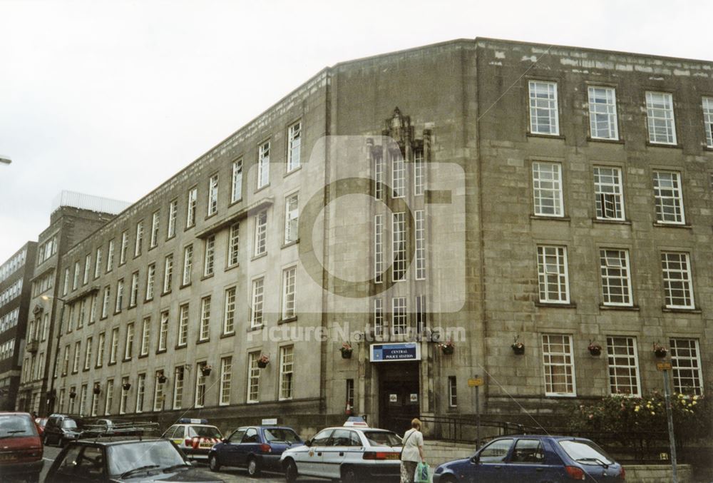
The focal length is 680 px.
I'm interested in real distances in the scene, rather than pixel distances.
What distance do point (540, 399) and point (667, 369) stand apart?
10.8 m

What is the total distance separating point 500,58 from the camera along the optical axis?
2962 cm

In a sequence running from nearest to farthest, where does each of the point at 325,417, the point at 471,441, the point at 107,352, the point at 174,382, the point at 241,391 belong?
1. the point at 471,441
2. the point at 325,417
3. the point at 241,391
4. the point at 174,382
5. the point at 107,352

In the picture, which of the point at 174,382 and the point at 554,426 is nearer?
the point at 554,426

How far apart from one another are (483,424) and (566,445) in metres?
10.9

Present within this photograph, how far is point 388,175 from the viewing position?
2948cm

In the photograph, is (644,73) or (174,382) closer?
(644,73)

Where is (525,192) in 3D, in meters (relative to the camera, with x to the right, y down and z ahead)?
(7.02, -2.02, 28.36)

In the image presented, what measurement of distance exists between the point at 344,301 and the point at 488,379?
22.2 ft

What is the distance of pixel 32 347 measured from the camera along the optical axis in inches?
2547

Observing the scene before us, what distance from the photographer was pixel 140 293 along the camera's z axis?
153ft

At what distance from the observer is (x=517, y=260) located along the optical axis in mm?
27578

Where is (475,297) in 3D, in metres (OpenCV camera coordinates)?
(4.70, 2.19, 26.81)

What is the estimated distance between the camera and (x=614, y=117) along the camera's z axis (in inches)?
1177

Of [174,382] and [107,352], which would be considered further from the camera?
[107,352]

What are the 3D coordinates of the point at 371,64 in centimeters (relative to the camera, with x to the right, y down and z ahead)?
(67, -812, 3125)

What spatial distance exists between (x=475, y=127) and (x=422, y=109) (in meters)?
2.53

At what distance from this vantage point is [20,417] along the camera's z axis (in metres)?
17.9

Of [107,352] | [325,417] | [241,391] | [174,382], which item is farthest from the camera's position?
[107,352]

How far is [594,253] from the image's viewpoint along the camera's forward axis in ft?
91.8

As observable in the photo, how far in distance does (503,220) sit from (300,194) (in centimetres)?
999

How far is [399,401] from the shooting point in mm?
27578

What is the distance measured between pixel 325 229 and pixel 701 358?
16.5 meters
